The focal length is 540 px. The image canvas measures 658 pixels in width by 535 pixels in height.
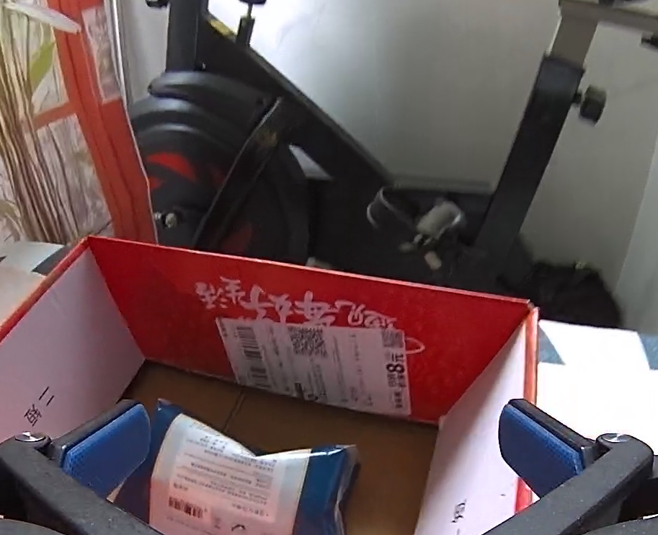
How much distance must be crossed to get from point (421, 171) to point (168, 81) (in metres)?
0.549

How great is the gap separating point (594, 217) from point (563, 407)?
81.6 cm

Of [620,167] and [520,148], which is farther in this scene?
[620,167]

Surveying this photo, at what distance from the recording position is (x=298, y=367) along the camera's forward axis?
356mm

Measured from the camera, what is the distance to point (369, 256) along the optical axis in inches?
38.16

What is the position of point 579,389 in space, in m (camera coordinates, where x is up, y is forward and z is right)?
(-0.095, 0.383, 0.197)

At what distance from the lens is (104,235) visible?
76.3 cm

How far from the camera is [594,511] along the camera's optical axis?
0.071 m

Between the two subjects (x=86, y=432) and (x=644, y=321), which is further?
(x=644, y=321)

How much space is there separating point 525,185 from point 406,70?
15.13 inches

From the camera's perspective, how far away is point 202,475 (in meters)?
0.279

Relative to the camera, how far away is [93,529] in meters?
0.065

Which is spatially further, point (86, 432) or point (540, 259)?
point (540, 259)

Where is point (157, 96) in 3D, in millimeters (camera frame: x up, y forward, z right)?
(301, 878, -300)

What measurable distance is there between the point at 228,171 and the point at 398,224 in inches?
14.66

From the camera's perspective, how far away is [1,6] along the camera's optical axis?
49.9cm

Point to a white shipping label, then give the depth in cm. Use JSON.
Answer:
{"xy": [314, 357], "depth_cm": 34.7}

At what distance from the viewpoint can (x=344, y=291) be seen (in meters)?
0.310
